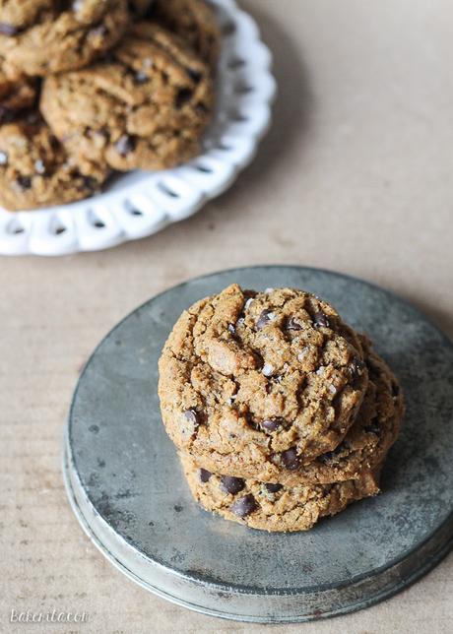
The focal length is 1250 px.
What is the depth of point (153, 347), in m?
0.511
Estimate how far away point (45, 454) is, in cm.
50.6
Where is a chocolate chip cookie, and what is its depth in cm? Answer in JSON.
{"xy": [261, 381], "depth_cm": 42.8}
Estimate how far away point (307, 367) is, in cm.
43.0
